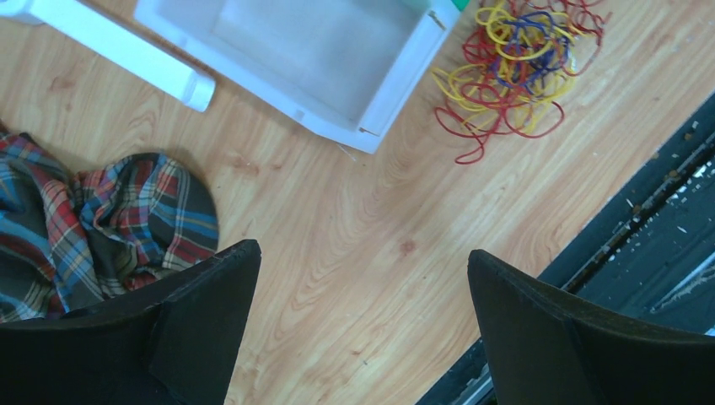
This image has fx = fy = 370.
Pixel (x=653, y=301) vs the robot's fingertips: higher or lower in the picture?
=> lower
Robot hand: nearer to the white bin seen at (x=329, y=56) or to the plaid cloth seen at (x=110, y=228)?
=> white bin
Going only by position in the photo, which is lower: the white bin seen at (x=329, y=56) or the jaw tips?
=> the jaw tips
